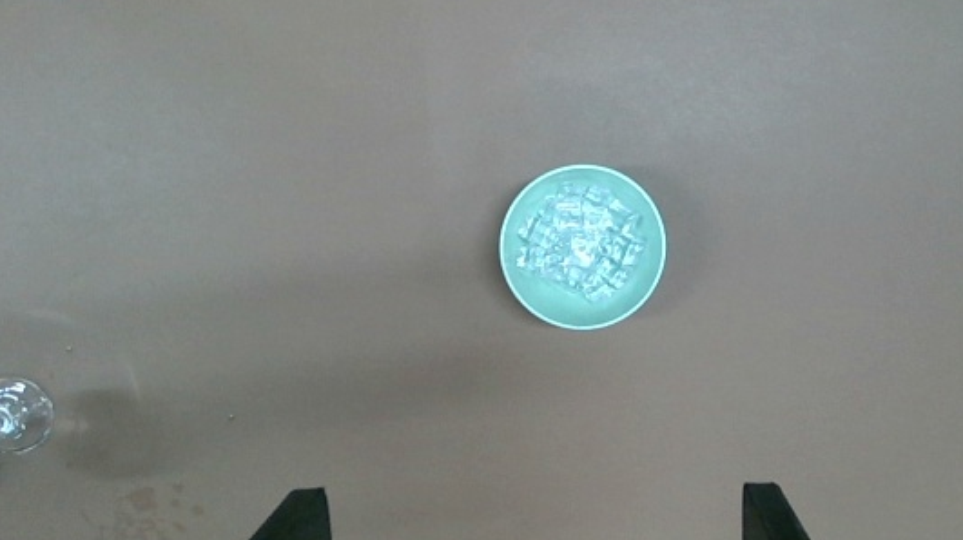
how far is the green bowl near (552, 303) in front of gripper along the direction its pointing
~42.9 centimetres.

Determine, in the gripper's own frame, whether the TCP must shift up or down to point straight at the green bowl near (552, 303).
Down.

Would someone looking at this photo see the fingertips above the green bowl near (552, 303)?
No.

